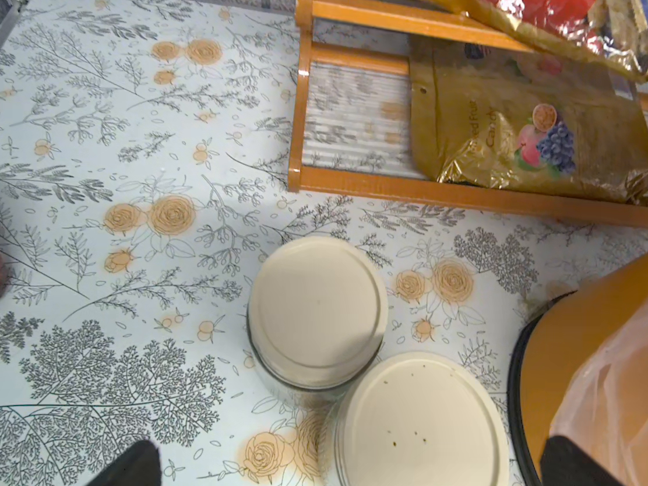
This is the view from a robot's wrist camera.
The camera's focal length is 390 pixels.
In a pixel editor, which arrow, left or right, would you hold to drag a marker placed on the fruit-printed packet at column 520, row 122 over to the cream lid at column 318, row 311?
Left.

In a depth map from this camera where larger values mean farther, would the cream lid have a smaller value than the fruit-printed packet at column 520, row 122?
Yes.

In a top-bottom mirrored copy of this photo, which side shows the fruit-printed packet at column 520, row 122, right or left?
Right.

